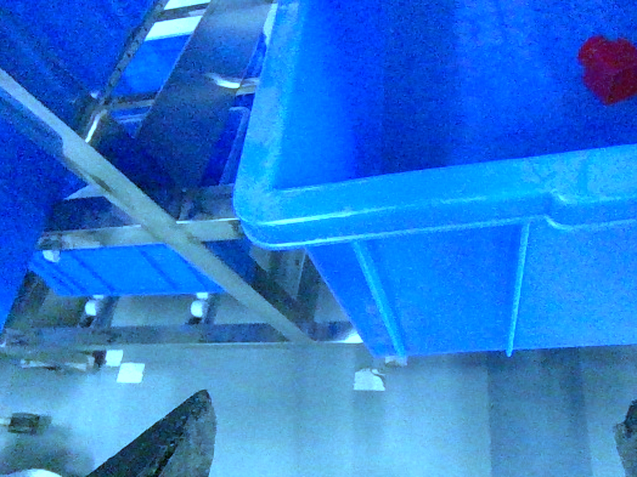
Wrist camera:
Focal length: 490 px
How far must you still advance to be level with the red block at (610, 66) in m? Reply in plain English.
The along-axis distance from the fingertips to the red block at (610, 66) works out to 0.355m.

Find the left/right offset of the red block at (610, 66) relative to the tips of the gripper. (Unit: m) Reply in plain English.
Relative to the jaws, the side-to-side position of the red block at (610, 66) is 0.176m to the right.

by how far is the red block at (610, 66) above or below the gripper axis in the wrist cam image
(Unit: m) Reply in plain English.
In the tool frame, the up-or-down offset from the tool line to the red block at (610, 66) is 0.038m up.

